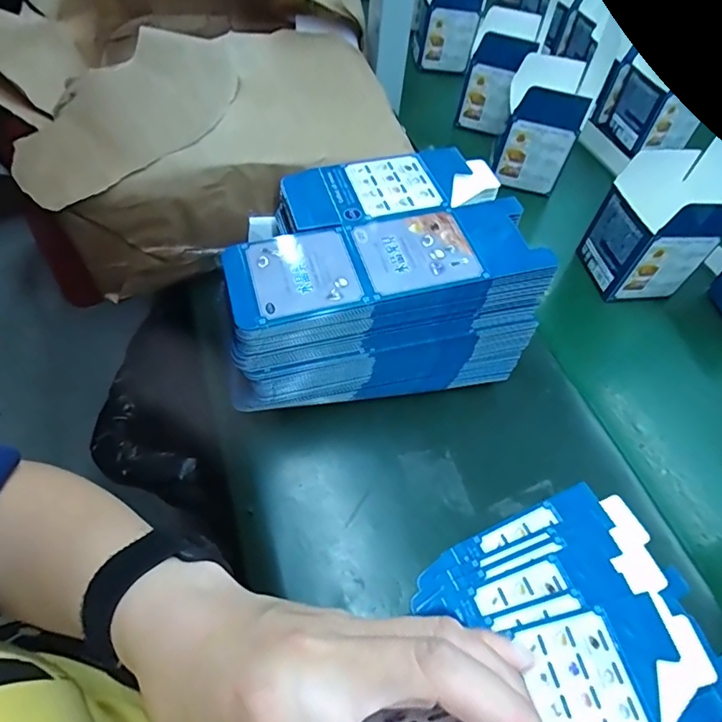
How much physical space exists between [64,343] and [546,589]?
1341 millimetres

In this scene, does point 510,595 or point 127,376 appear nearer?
point 510,595

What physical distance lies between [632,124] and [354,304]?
1.860 feet

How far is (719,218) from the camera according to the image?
1.522 ft

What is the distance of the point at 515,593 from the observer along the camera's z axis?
355 millimetres

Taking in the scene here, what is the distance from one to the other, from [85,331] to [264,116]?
3.469 ft

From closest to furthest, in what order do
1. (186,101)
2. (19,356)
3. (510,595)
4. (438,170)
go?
(510,595)
(438,170)
(186,101)
(19,356)

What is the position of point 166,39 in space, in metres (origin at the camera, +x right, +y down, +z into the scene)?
(-0.197, -0.325, 0.515)

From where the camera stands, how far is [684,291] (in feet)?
1.842

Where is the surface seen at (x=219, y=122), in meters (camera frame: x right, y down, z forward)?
(-0.130, -0.220, 0.470)

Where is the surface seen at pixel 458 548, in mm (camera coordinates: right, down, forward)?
(72, 139, 377)

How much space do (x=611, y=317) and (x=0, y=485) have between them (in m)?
0.583

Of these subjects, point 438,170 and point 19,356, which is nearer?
point 438,170

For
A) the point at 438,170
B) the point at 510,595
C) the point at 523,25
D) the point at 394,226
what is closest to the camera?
the point at 510,595

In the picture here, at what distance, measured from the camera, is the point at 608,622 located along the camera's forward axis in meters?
0.343

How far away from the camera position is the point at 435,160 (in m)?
0.445

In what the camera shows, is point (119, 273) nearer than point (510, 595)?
No

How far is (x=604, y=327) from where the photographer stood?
23.20 inches

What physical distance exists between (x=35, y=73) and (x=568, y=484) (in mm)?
783

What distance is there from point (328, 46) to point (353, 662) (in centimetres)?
59.2

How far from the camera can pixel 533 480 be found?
416mm

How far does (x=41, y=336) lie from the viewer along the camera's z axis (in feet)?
4.296

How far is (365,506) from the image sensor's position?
0.393 meters
